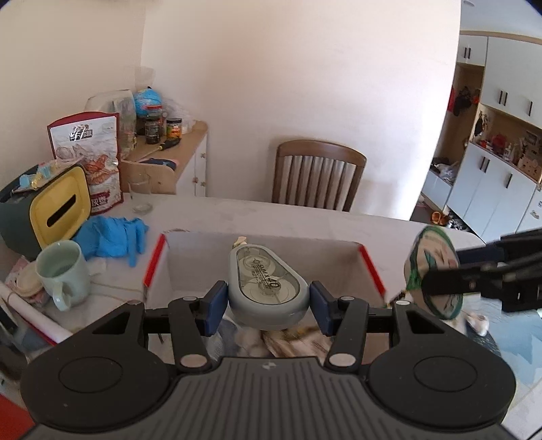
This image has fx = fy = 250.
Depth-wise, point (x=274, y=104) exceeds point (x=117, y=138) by 24.3 inches.
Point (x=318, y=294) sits 4.7 inches from the camera.
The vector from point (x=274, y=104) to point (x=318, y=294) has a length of 43.9 inches.
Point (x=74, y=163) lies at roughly 14.1 inches from the camera.
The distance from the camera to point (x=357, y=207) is 55.6 inches.
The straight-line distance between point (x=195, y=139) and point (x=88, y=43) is 22.9 inches.
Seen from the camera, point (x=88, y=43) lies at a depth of 18.2 inches.
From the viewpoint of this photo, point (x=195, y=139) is 37.0 inches away.
